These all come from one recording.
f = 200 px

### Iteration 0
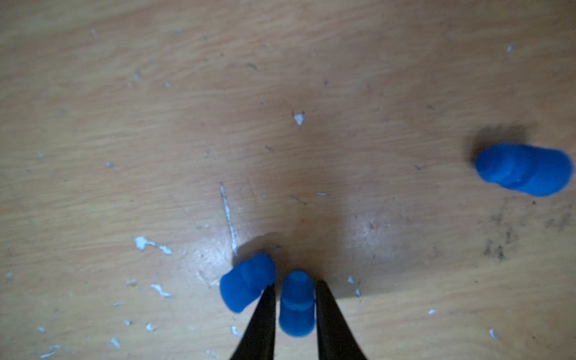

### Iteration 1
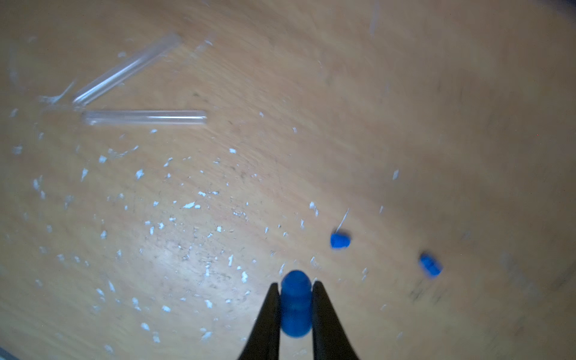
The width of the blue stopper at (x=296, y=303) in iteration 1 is 0.012 m.
